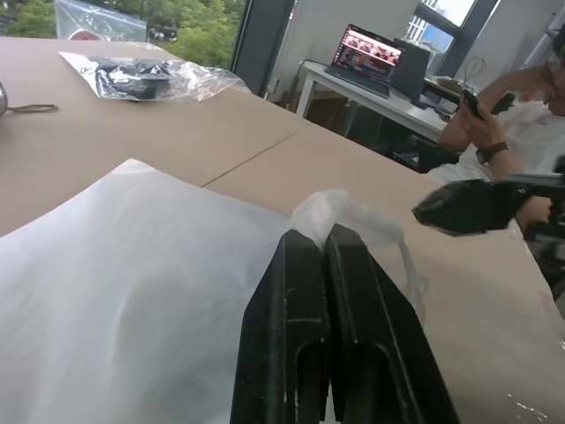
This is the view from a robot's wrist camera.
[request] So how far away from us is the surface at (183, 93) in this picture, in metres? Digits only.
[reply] 0.513
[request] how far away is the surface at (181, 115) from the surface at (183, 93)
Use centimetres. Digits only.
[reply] 6.8
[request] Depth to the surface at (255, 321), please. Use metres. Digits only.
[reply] 0.063
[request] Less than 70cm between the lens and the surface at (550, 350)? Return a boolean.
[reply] True
